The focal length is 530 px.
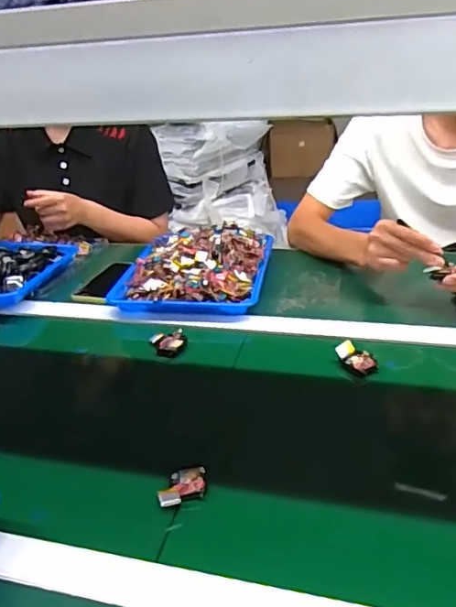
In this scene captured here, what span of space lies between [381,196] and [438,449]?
0.51 meters

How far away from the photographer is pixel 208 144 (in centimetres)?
156.2

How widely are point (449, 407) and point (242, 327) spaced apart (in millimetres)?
519

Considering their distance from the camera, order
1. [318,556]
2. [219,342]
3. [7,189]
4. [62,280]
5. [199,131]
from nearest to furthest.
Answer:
1. [318,556]
2. [219,342]
3. [62,280]
4. [7,189]
5. [199,131]

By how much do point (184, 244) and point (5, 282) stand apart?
1.016 ft

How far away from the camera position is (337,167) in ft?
3.36

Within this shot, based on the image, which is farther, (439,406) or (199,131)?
(199,131)

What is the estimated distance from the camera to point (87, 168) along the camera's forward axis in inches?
45.33

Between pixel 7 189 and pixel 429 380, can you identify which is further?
pixel 7 189

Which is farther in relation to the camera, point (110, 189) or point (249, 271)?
point (110, 189)

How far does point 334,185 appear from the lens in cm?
102.8

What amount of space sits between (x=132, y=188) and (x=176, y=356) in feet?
1.83

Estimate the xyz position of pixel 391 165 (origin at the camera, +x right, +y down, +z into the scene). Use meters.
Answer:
(0.307, -0.260, 1.005)

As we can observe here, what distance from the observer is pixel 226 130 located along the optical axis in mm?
1574

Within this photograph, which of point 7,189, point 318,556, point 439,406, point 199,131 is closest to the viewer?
point 318,556

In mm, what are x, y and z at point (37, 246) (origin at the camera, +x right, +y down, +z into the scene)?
(-373, -111, 1026)

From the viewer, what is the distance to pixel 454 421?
3.438ft

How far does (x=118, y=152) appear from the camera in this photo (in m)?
1.14

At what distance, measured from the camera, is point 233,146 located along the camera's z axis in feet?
5.29

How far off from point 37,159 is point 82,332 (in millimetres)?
502

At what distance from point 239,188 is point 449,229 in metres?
0.82

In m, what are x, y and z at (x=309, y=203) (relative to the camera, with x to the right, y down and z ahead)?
(0.156, -0.193, 1.028)

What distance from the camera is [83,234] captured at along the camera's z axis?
1.16 metres
